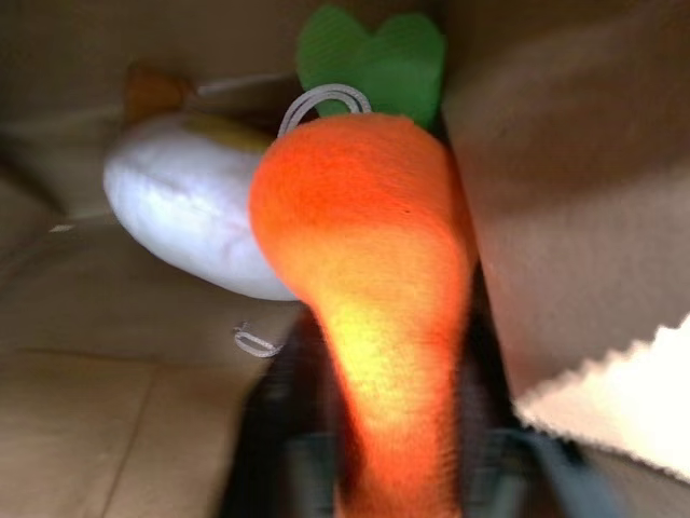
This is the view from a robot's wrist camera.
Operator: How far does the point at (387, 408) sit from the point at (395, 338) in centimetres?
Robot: 1.1 cm
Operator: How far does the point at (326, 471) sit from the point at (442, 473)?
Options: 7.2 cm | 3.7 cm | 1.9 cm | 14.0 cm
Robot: 1.9 cm
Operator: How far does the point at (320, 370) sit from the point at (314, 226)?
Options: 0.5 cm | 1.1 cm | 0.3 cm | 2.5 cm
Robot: 2.5 cm
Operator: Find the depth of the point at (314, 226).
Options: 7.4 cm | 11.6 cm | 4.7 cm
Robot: 7.4 cm
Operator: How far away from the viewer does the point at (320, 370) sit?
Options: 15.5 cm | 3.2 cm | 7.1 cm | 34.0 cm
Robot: 7.1 cm
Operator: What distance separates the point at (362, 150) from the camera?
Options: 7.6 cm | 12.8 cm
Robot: 7.6 cm
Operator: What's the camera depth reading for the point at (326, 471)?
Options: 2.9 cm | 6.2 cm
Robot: 6.2 cm
